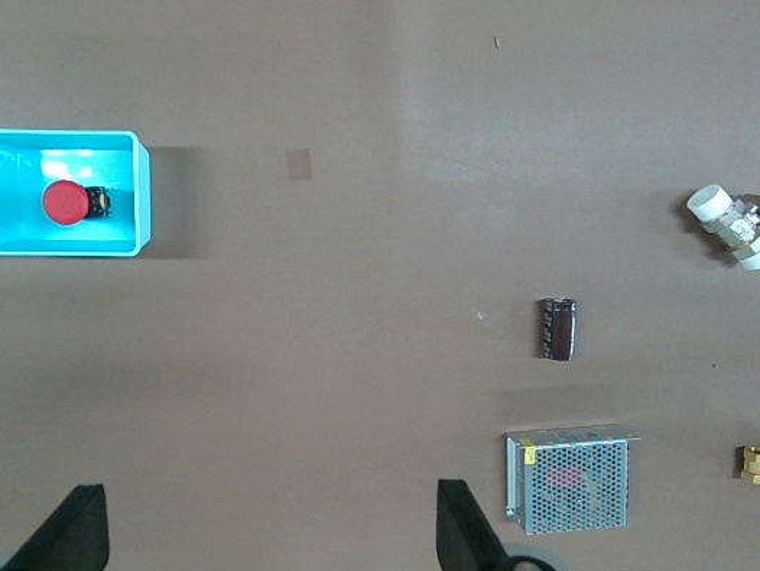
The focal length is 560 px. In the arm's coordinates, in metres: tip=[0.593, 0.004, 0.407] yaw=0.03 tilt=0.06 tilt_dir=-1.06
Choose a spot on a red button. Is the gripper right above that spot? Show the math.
Red button: at (64, 198)
Where the gripper would land: (289, 286)
Gap right in the image ≈ -0.189 m
Gap up in the image ≈ 0.093 m
Image right, in the arm's axes = (cos(yaw), sin(yaw)) = (cos(0.03), sin(0.03)) = (1.000, 0.030)
Image up, in the arm's axes = (-sin(yaw), cos(yaw)) = (-0.030, 1.000)
Move = gap right × image right + gap up × image up = -0.189 × (1.000, 0.030) + 0.093 × (-0.030, 1.000) = (-0.192, 0.087) m
Target = tip + move = (0.593, 0.004) + (-0.192, 0.087) = (0.401, 0.091) m
Distance to move = √((-0.192)² + 0.087²) = 0.211 m
Lined up (within 0.02 m)? 0.211 ≥ 0.02, so no
